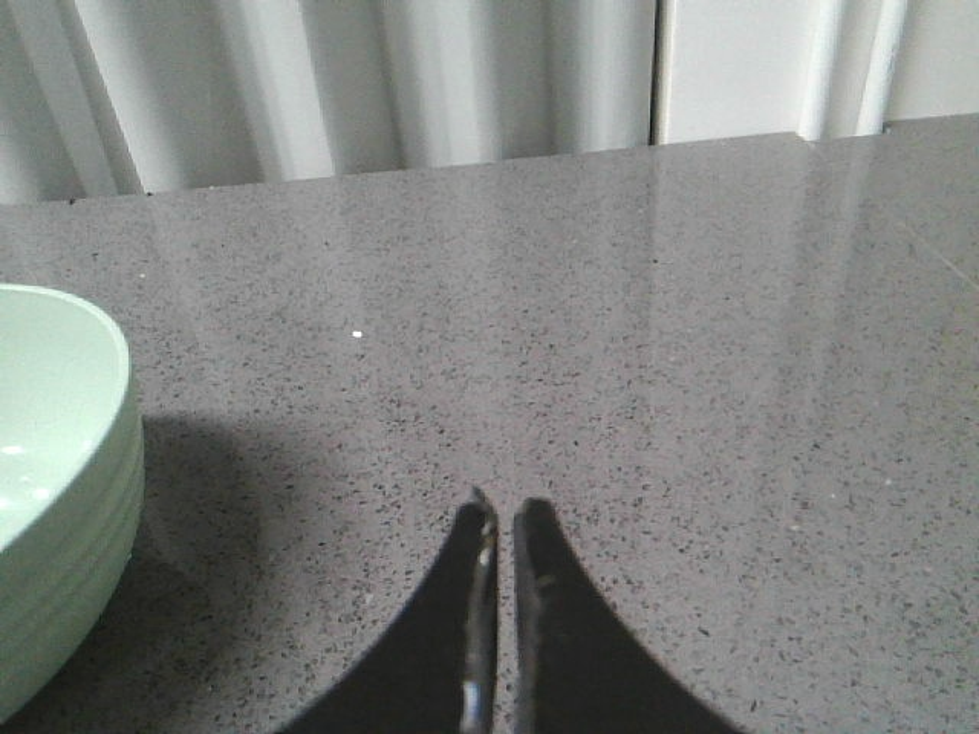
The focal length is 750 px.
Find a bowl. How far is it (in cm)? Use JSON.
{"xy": [69, 413], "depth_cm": 30.3}
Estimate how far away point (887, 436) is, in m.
0.325
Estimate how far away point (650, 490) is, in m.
0.309
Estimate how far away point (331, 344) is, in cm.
41.7
